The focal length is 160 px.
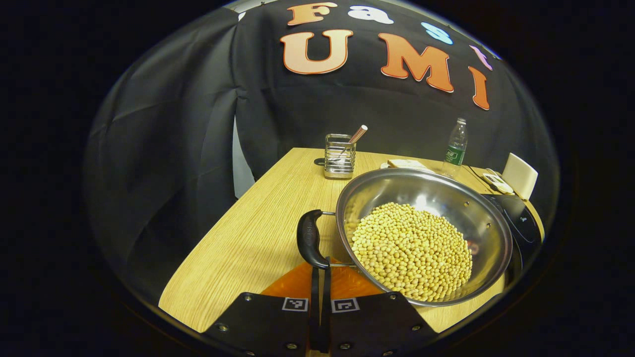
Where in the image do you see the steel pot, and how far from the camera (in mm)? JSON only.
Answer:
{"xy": [426, 198], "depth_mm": 263}

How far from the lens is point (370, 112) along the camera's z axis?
1.881ft

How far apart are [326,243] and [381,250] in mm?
81

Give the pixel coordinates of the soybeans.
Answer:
[412,250]

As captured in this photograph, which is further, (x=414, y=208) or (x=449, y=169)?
(x=449, y=169)

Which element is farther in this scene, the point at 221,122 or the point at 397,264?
the point at 221,122

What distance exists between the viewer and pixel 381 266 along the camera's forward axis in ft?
0.492

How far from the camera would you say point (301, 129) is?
704 mm

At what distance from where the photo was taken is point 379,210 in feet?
0.839

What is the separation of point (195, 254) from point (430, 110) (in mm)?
867

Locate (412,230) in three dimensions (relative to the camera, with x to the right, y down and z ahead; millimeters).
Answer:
(148, 86, 207)

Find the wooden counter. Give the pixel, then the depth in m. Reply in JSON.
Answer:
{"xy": [258, 233], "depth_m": 0.223}

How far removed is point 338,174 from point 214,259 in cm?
33.1

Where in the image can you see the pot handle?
(310, 238)

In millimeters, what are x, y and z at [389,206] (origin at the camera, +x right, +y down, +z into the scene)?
(130, 51, 267)

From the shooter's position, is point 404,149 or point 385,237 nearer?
point 385,237

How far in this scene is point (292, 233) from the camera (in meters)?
0.228

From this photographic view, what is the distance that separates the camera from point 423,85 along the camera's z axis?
0.423 metres

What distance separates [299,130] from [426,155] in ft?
2.039

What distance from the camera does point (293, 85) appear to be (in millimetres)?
581

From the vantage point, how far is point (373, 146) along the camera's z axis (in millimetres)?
659
